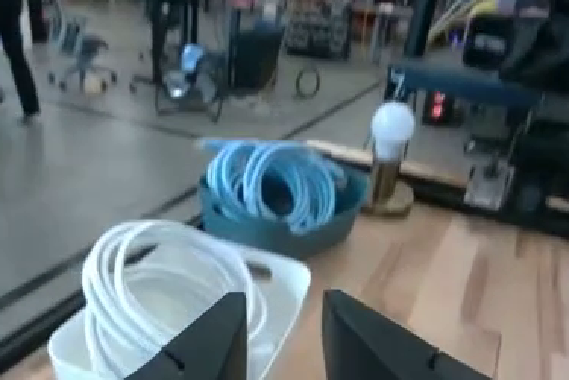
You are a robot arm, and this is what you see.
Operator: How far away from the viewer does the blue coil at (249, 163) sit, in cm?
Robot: 54.6
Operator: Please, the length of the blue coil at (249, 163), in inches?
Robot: 6.0
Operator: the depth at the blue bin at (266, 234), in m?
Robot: 0.526
